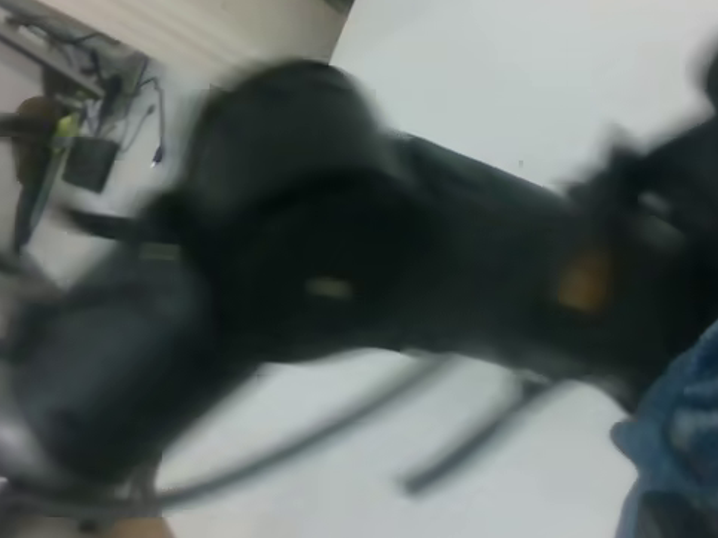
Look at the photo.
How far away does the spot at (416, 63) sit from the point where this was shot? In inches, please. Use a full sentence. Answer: The spot at (416, 63) appears at a camera distance of 29.8 in.
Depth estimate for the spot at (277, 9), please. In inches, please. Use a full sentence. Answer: From the look of it, the spot at (277, 9) is 44.2 in from the camera.
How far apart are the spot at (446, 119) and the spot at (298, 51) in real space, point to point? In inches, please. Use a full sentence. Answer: The direct distance between the spot at (446, 119) and the spot at (298, 51) works out to 20.0 in.
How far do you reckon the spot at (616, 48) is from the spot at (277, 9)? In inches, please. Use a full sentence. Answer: The spot at (277, 9) lies at a distance from the spot at (616, 48) of about 25.5 in.
